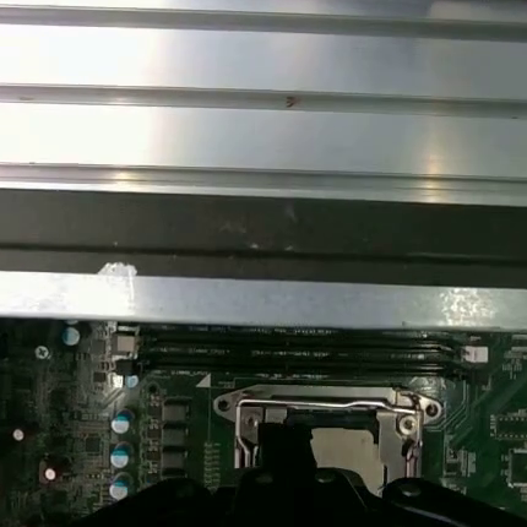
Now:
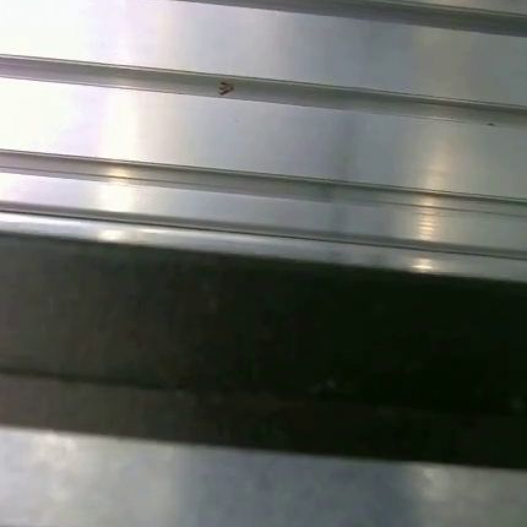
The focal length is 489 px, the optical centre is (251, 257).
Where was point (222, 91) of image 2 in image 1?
[288, 104]
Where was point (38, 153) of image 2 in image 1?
[135, 167]
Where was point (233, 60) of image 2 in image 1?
[295, 78]
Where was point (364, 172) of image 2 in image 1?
[412, 166]
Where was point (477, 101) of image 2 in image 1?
[504, 100]
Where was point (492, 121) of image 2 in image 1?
[517, 116]
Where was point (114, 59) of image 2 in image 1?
[195, 83]
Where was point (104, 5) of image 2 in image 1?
[184, 38]
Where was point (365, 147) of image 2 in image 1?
[412, 145]
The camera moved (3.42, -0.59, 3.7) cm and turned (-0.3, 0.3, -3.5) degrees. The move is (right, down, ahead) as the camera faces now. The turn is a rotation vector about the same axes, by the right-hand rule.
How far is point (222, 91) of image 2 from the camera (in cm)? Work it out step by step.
In image 1: (288, 104)
Lens distortion: small
Corrected for the turn = (288, 104) rotated by (0.3, -0.3, 3.5) degrees = (295, 104)
Parallax in x = 295 - 222 = 73 px
Pixels from centre = 295 - 251 = 44 px
Depth = (focal length * move right - pixels from centre * move ahead) / parallax = (489 * 3.42 - 44 * 3.7) / 73 = (1672.38 - 162.8) / 73 = 1509.58 / 73 = 20.7 cm
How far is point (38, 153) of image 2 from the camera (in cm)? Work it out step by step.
In image 1: (135, 167)
Lens distortion: small
Corrected for the turn = (135, 167) rotated by (0.3, -0.3, 3.5) degrees = (138, 157)
Parallax in x = 138 - 38 = 100 px
Pixels from centre = 138 - 251 = -113 px
Depth = (focal length * move right - pixels from centre * move ahead) / parallax = (489 * 3.42 - (-113) * 3.7) / 100 = (1672.38 - (-418.1)) / 100 = 2090.48 / 100 = 20.9 cm
